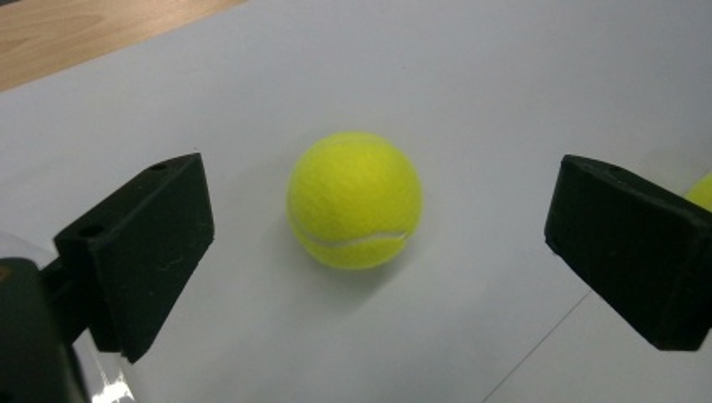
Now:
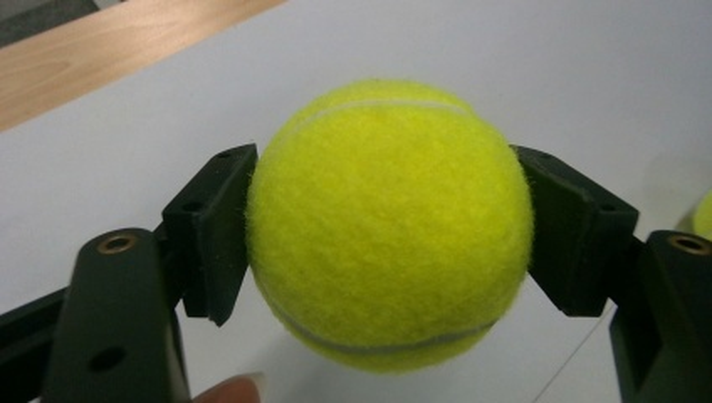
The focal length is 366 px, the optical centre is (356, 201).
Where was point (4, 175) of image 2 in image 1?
[47, 118]
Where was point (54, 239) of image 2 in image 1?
[96, 181]
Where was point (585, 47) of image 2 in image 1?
[595, 45]
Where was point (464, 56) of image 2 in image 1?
[483, 43]
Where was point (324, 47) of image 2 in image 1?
[353, 23]
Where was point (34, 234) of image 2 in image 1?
[77, 175]
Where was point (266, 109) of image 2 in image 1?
[296, 77]
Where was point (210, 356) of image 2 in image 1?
[242, 296]
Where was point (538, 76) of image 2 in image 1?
[550, 68]
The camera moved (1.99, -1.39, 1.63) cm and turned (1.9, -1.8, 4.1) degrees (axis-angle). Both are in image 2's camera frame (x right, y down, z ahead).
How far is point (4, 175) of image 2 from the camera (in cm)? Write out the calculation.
In image 1: (47, 118)
Lens distortion: small
Without the rotation = (47, 118) rotated by (-1.9, 1.8, -4.1) degrees = (63, 154)
Disparity in x = 63 − 4 = 59 px
Pixels from centre = 63 − 356 = -293 px
Depth = (focal length × move right − pixels from centre × move ahead) ÷ disparity = (366 × 1.99 − (-293) × 1.63) ÷ 59 = (728.34 − (-477.59)) ÷ 59 = 1205.93 ÷ 59 = 20.4 cm
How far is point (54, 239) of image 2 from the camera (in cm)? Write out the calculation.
In image 1: (96, 181)
Lens distortion: small
Without the rotation = (96, 181) rotated by (-1.9, 1.8, -4.1) degrees = (113, 211)
Disparity in x = 113 − 54 = 59 px
Pixels from centre = 113 − 356 = -243 px
Depth = (focal length × move right − pixels from centre × move ahead) ÷ disparity = (366 × 1.99 − (-243) × 1.63) ÷ 59 = (728.34 − (-396.09)) ÷ 59 = 1124.43 ÷ 59 = 19.1 cm
